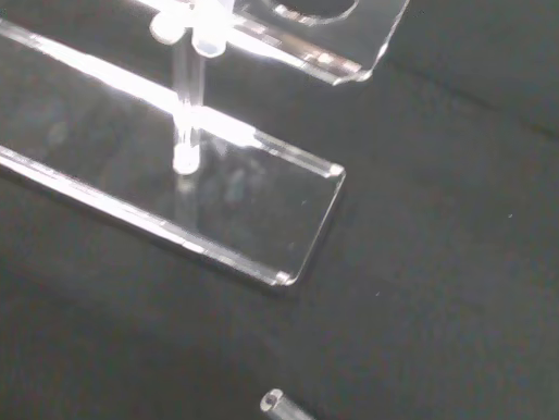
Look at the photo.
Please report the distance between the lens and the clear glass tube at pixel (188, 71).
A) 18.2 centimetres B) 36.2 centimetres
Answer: B) 36.2 centimetres
